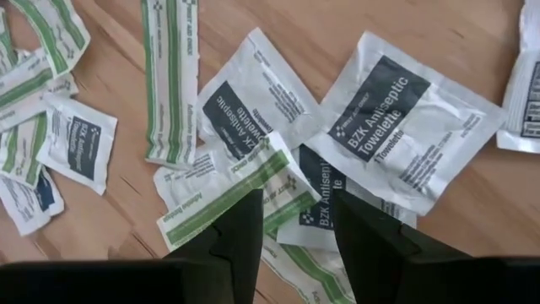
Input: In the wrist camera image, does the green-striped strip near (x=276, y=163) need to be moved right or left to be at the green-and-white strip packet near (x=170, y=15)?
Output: left
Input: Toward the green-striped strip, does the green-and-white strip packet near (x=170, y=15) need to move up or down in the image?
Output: down
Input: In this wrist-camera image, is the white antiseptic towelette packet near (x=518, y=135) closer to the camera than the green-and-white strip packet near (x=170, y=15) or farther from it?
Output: closer
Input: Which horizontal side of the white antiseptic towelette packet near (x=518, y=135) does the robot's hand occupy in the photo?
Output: left
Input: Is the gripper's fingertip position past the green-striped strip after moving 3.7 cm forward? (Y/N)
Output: Y.
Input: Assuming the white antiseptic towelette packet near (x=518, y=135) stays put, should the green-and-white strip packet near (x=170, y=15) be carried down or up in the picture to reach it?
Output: down
